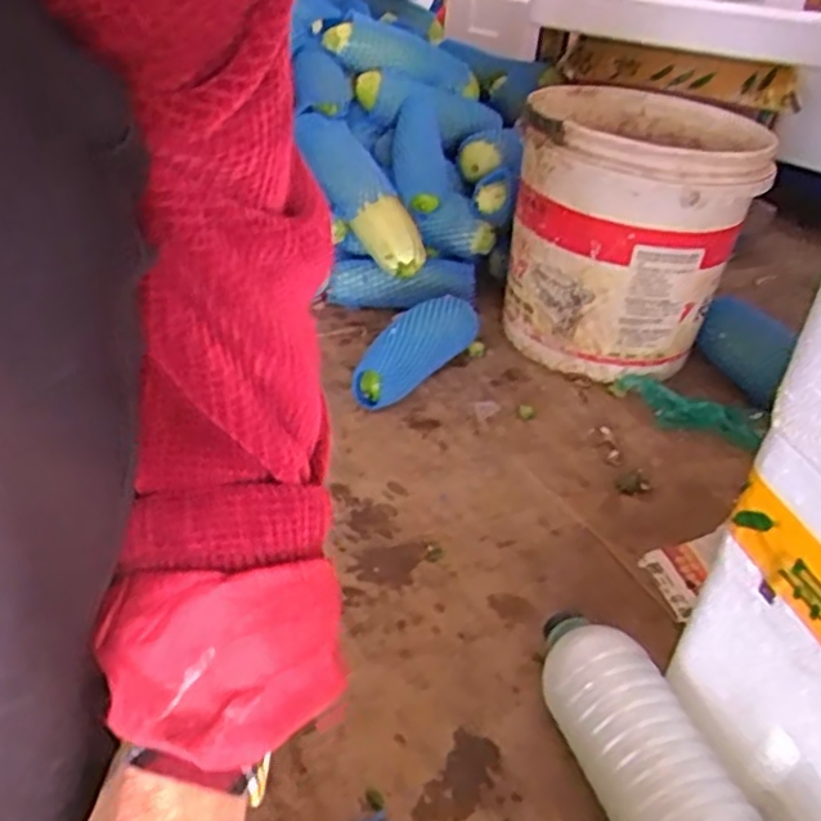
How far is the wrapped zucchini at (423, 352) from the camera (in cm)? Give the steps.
Endpoints: (353, 397), (471, 305)
Actual size ≈ 15.6 cm
Size in pixels = √((471 - 353)² + (397 - 305)²) = 150 px
Focal length ≈ 820 px
Distance from the camera = focal length × actual size / size in pixels = 820 × 15.6 / 150 = 85.3 cm
